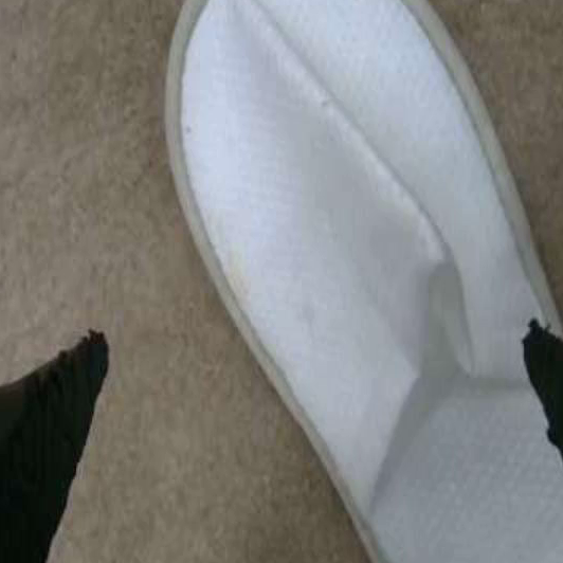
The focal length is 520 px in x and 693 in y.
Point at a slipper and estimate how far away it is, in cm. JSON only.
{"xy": [351, 205], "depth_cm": 17.5}
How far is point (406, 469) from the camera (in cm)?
19.4
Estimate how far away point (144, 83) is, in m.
0.23
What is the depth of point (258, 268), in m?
0.20
